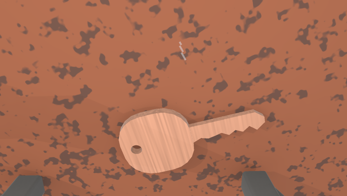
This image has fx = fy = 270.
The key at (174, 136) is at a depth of nine centimetres.
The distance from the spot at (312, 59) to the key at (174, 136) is five centimetres.
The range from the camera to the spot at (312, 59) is nine centimetres.
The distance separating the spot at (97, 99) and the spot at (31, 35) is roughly three centimetres.
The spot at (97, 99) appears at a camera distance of nine centimetres.
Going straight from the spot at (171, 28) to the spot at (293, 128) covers six centimetres.
